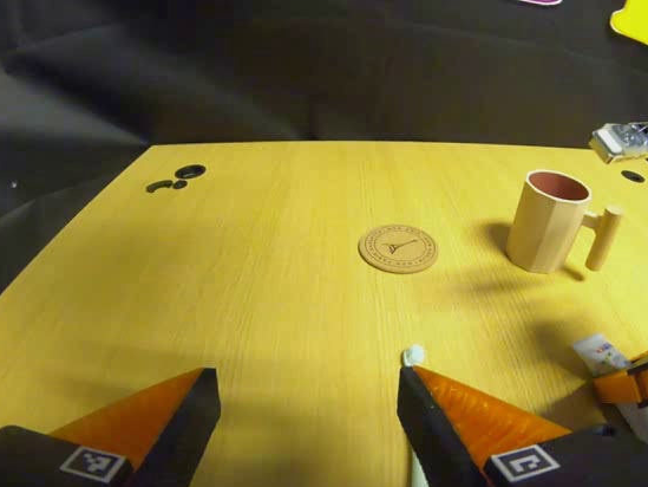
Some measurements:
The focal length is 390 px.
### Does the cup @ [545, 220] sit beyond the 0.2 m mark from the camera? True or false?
true

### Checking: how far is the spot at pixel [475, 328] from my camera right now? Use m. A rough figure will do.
0.33 m

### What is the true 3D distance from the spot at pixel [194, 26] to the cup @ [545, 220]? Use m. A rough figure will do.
0.60 m

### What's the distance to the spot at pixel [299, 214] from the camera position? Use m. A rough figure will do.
0.50 m

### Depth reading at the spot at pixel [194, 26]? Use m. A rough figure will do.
0.50 m

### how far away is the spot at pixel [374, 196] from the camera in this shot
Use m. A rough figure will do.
0.54 m

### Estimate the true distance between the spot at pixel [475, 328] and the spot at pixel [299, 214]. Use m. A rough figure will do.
0.28 m

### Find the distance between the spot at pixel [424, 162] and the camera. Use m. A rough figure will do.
0.63 m

